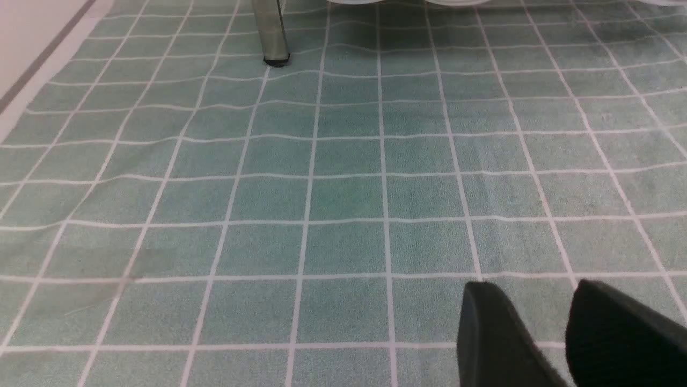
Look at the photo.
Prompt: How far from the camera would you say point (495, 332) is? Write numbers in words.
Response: Nine centimetres.

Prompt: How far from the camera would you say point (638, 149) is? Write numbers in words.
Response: Thirty-two centimetres.

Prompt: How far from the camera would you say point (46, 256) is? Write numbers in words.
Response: Twenty-eight centimetres.

